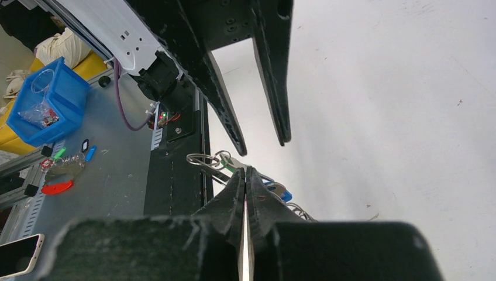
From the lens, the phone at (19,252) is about 22.1 inches away.
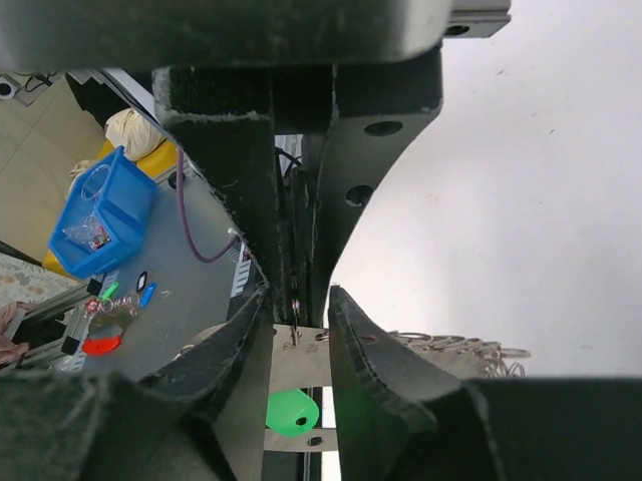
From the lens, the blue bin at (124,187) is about 34.4 inches away.
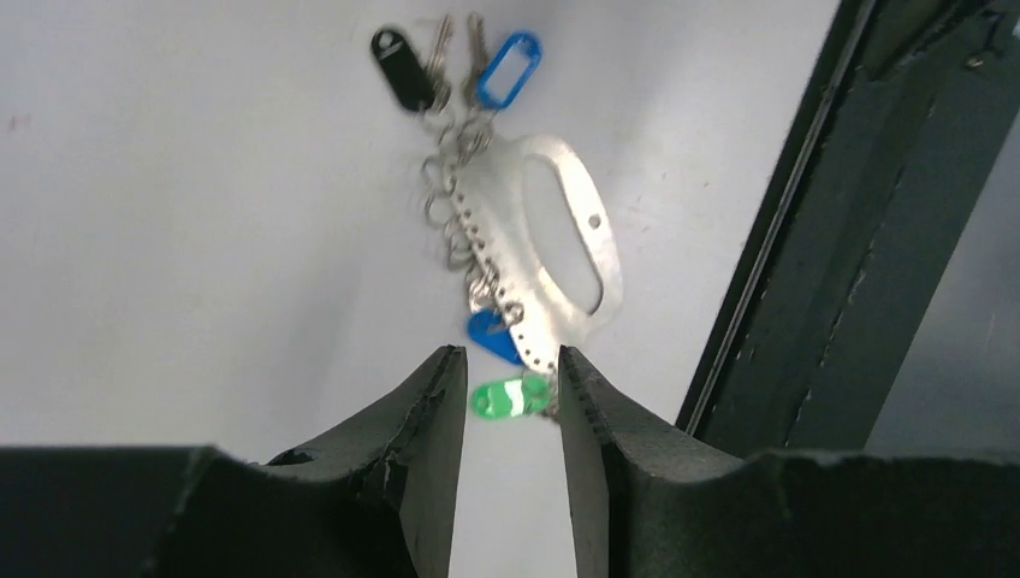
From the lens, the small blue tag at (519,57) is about 11.8 inches away.
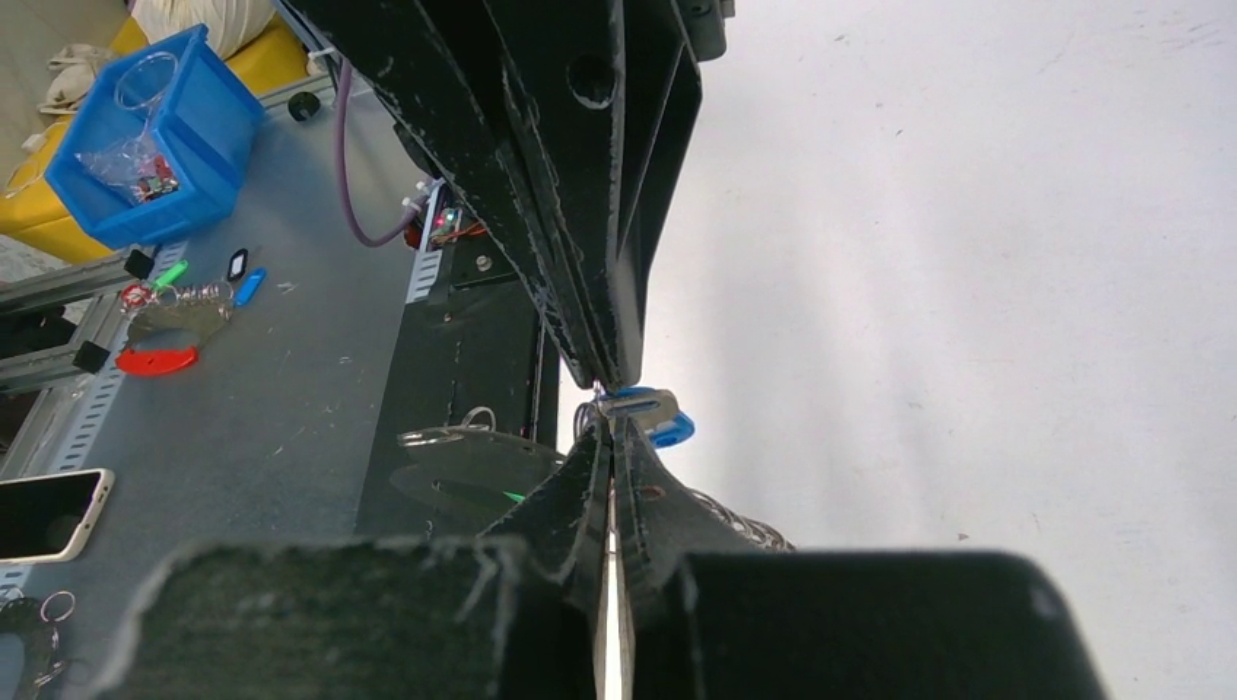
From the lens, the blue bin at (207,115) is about 28.6 inches away.
